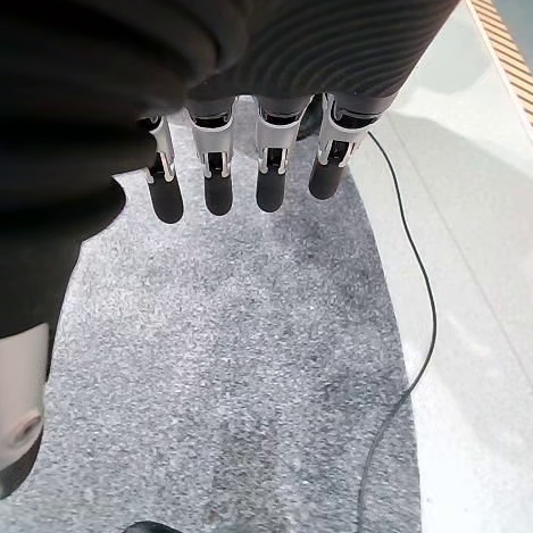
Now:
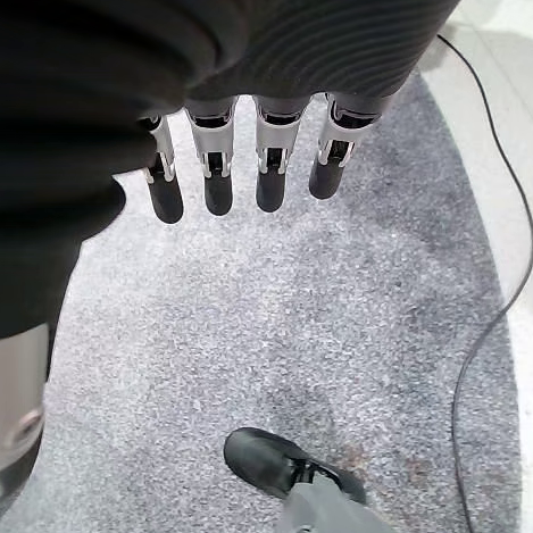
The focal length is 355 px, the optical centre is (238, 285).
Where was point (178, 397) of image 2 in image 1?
[67, 485]
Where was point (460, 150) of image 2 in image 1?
[374, 230]
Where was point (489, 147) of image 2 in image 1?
[398, 229]
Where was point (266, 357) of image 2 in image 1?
[174, 436]
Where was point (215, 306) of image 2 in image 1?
[123, 374]
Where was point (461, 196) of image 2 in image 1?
[373, 274]
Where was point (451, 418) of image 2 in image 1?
[358, 508]
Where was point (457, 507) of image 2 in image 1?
out of view
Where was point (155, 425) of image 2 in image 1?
[33, 521]
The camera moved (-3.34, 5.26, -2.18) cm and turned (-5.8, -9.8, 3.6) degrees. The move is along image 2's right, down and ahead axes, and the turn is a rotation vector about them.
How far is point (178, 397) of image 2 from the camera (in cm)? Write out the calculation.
In image 1: (67, 485)
Lens distortion: small
With the camera's turn undone = (67, 485) rotated by (5.8, 9.8, -3.6) degrees = (153, 437)
Parallax in y = 437 - 397 = 40 px
Pixels from centre = 437 - 285 = 152 px
Depth = (focal length × move down - pixels from centre × move ahead) / parallax = (355 × 5.26 - 152 × (-2.18)) / 40 = (1867.3 - (-331.36)) / 40 = 2198.66 / 40 = 55.0 cm
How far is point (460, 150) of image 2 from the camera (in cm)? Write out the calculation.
In image 1: (374, 230)
Lens distortion: small
With the camera's turn undone = (374, 230) rotated by (5.8, 9.8, -3.6) degrees = (448, 174)
Parallax in y = 174 - 150 = 24 px
Pixels from centre = 174 - 285 = -111 px
Depth = (focal length × move down - pixels from centre × move ahead) / parallax = (355 × 5.26 - (-111) × (-2.18)) / 24 = (1867.3 - 241.98) / 24 = 1625.32 / 24 = 67.7 cm
